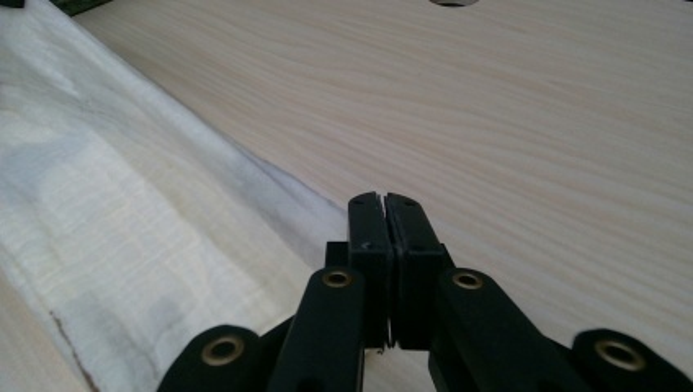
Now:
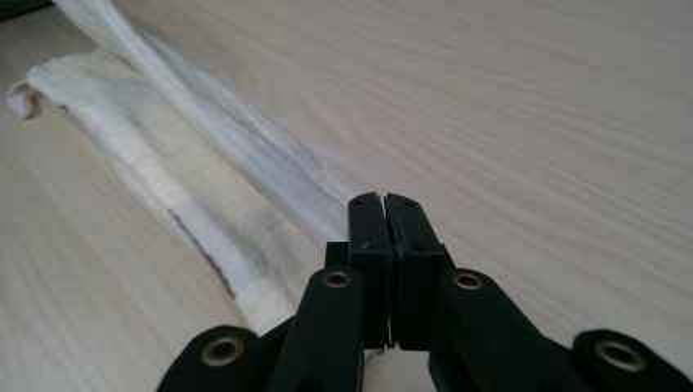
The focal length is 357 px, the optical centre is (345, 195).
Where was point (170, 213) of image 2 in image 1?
[52, 316]
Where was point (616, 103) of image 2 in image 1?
[572, 135]
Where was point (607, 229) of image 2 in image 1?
[561, 300]
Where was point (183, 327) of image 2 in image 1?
out of view
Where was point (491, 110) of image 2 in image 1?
[433, 153]
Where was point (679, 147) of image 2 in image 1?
[640, 187]
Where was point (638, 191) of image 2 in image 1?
[596, 247]
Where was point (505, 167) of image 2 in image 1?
[447, 226]
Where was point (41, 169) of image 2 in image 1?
out of view
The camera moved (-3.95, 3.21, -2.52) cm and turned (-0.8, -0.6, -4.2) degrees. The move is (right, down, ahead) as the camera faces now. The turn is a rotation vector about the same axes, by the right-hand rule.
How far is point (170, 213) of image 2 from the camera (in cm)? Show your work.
Same point in image 1: (52, 316)
Lens distortion: small
With the camera's turn undone = (52, 316) rotated by (0.8, 0.6, 4.2) degrees = (52, 288)
Shift in x = 52 - 170 = -118 px
Pixels from centre = 52 - 345 = -293 px
Depth = (focal length * move right - pixels from centre * move ahead) / shift = (357 * (-3.95) - (-293) * (-2.52)) / (-118) = (-1410.15 - 738.36) / (-118) = -2148.51 / (-118) = 18.2 cm
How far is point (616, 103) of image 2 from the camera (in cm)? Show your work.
Same point in image 1: (572, 135)
Lens distortion: small
With the camera's turn undone = (572, 135) rotated by (0.8, 0.6, 4.2) degrees = (582, 147)
Shift in y = 147 - 103 = 44 px
Pixels from centre = 147 - 195 = -48 px
Depth = (focal length * move down - pixels from centre * move ahead) / shift = (357 * 3.21 - (-48) * (-2.52)) / 44 = (1145.97 - 120.96) / 44 = 1025.01 / 44 = 23.3 cm
